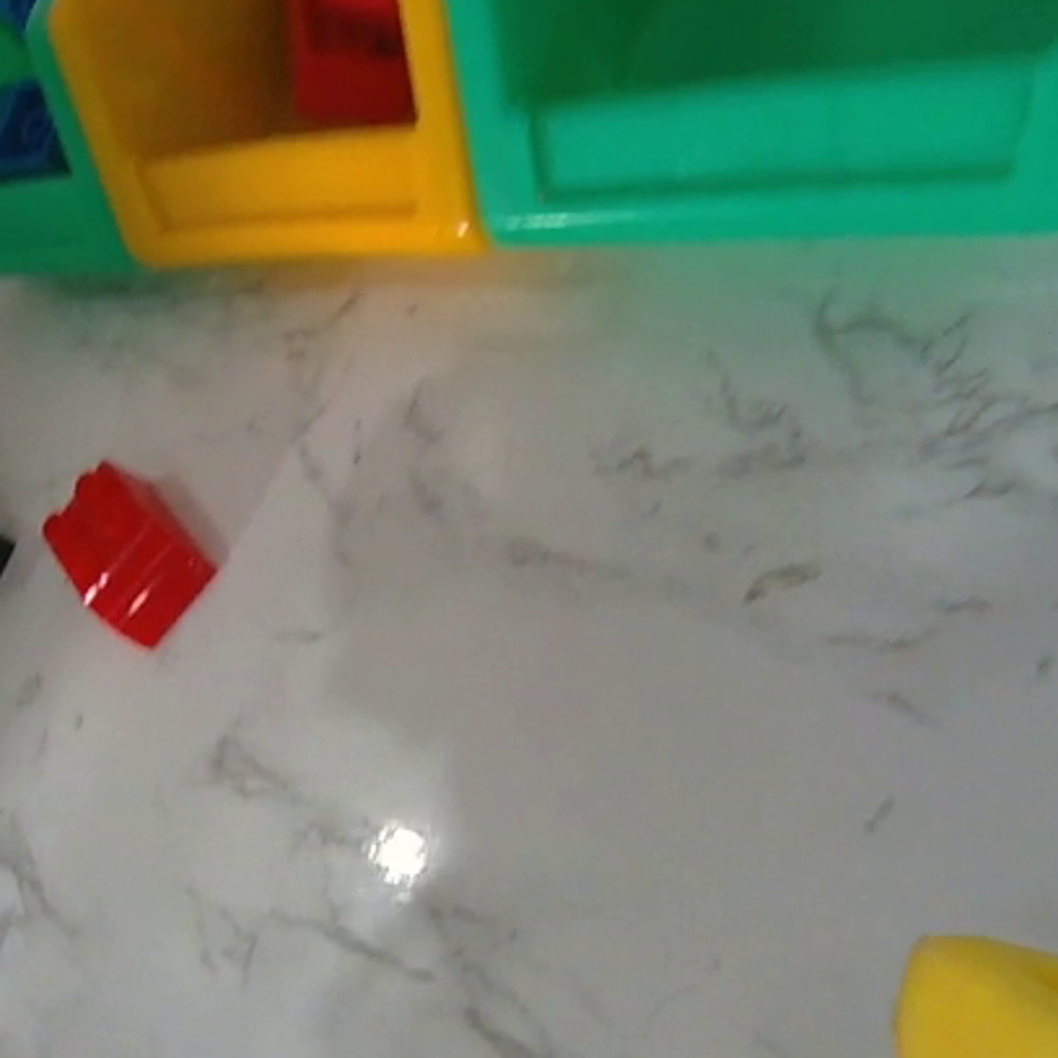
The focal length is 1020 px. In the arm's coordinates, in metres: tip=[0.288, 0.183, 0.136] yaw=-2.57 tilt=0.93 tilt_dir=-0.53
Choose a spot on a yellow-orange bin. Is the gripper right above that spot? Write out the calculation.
Yellow-orange bin: at (167, 45)
Spot straight below the gripper: (739, 988)
Gap right in the image ~ -0.115 m
Gap up in the image ~ 0.249 m
Image right, in the arm's axes = (cos(yaw), sin(yaw)) = (cos(-2.57), sin(-2.57)) = (-0.841, -0.541)
Image up, in the arm's axes = (-sin(yaw), cos(yaw)) = (0.541, -0.841)
Move = gap right * image right + gap up * image up = -0.115 * (-0.841, -0.541) + 0.249 * (0.541, -0.841) = (0.231, -0.147) m
New position = tip + move = (0.288, 0.183) + (0.231, -0.147) = (0.519, 0.036) m
Distance to move = sqrt(0.231**2 + (-0.147)**2) = 0.274 m
Lined up (within 0.02 m)? 0.274 >= 0.02, so no
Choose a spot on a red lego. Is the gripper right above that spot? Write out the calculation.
Red lego: at (133, 558)
Spot straight below the gripper: (739, 988)
Gap right in the image ~ -0.148 m
Gap up in the image ~ 0.112 m
Image right, in the arm's axes = (cos(yaw), sin(yaw)) = (cos(-2.57), sin(-2.57)) = (-0.841, -0.541)
Image up, in the arm's axes = (-sin(yaw), cos(yaw)) = (0.541, -0.841)
Move = gap right * image right + gap up * image up = -0.148 * (-0.841, -0.541) + 0.112 * (0.541, -0.841) = (0.185, -0.014) m
New position = tip + move = (0.288, 0.183) + (0.185, -0.014) = (0.473, 0.169) m
Distance to move = sqrt(0.185**2 + (-0.014)**2) = 0.186 m
Lined up (within 0.02 m)? 0.186 >= 0.02, so no
